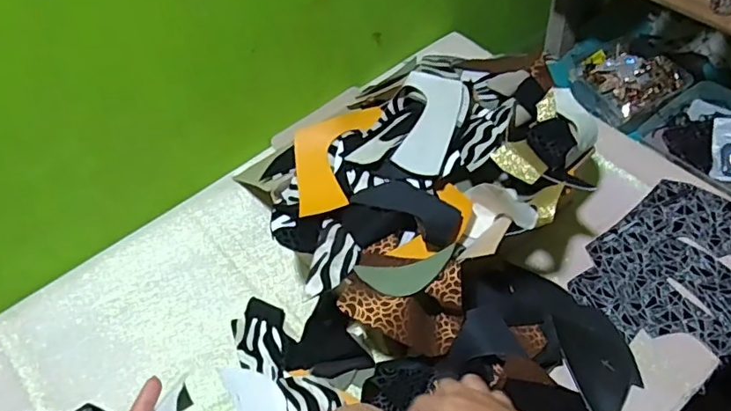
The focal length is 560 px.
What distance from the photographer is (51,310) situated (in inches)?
27.33

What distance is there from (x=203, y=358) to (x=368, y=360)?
18.7 cm

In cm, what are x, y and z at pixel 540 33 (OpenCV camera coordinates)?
(33.0, -32.3, 104.4)

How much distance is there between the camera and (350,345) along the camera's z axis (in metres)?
0.62

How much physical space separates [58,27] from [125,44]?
64mm

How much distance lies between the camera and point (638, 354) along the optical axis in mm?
576

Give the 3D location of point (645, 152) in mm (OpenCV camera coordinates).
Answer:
(379, -72, 737)

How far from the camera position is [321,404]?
57.7 cm

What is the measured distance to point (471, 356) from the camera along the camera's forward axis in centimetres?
53.7

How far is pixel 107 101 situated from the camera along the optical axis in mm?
635

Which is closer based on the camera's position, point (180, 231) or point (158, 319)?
point (158, 319)

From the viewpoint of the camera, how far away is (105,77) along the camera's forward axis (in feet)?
2.03

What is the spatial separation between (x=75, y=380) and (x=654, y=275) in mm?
667

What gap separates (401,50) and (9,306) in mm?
628

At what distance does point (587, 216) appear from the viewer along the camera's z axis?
685 mm

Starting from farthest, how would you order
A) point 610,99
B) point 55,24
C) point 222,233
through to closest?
1. point 610,99
2. point 222,233
3. point 55,24

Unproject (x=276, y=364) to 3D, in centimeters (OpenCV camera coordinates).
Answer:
(-9.5, 17.3, 60.5)

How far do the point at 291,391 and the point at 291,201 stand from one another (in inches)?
7.97

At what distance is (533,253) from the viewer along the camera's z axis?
2.190 ft

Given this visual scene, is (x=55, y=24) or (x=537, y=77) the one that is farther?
(x=537, y=77)

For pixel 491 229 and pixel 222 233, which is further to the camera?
pixel 222 233

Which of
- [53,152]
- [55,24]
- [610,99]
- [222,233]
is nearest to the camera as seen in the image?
[55,24]

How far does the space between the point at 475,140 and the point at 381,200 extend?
12.2 centimetres
